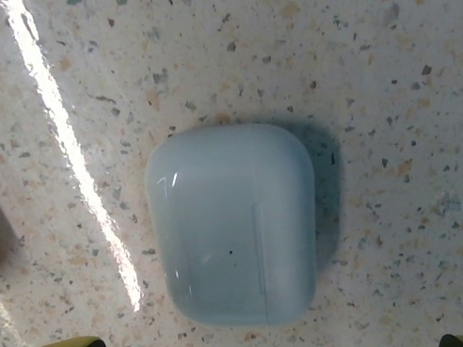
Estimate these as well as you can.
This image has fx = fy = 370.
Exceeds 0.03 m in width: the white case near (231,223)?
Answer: yes
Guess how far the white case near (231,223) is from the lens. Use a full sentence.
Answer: The distance from the camera to the white case near (231,223) is 0.093 m.
